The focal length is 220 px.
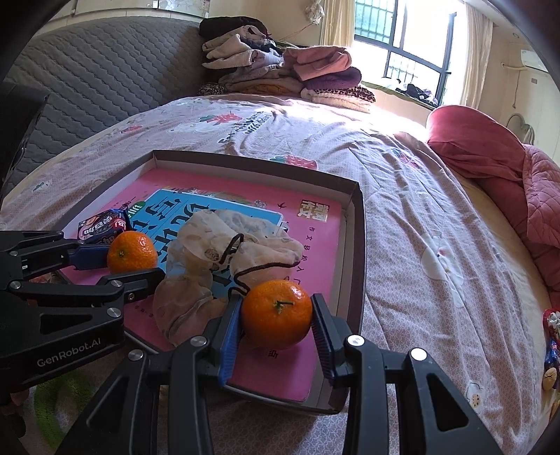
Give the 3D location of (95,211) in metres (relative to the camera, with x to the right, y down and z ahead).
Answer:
(-0.229, -0.042, 0.194)

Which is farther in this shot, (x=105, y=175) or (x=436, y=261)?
(x=105, y=175)

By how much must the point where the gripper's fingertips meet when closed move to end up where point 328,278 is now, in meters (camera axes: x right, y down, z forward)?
(0.037, -0.011, 0.031)

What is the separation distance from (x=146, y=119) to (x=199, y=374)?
71.2 cm

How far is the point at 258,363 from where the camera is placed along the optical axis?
0.366 feet

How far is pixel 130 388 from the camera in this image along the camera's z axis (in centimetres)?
4.5

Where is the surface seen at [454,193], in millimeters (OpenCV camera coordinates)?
(327, -95, 289)

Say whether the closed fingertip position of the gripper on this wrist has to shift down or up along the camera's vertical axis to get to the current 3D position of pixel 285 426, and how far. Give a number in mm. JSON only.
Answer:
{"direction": "down", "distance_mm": 64}

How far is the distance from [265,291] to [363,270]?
6.8cm

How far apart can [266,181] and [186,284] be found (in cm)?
17.1

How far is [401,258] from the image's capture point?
18.7 cm

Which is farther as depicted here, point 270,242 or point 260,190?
point 260,190

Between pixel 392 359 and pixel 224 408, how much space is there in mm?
91

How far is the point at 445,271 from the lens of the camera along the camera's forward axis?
0.574 feet

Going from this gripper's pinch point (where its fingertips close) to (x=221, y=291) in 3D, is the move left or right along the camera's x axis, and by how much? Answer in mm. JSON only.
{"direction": "left", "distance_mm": 35}

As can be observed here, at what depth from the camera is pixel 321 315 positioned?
95 millimetres

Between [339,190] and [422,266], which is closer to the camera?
[422,266]

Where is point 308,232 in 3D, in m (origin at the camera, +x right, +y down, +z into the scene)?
(0.028, -0.011, 0.197)

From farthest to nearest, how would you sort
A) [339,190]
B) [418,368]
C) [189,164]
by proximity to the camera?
[189,164] > [339,190] > [418,368]

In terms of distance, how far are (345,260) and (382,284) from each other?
4.0 centimetres

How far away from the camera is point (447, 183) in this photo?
1.029ft

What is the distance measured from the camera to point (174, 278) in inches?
4.73

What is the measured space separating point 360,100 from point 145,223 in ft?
3.645

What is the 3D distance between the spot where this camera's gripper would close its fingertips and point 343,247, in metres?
0.087

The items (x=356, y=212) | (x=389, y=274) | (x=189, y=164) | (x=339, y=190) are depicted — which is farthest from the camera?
(x=189, y=164)

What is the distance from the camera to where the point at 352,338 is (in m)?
0.075

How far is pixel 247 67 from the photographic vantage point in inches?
33.21
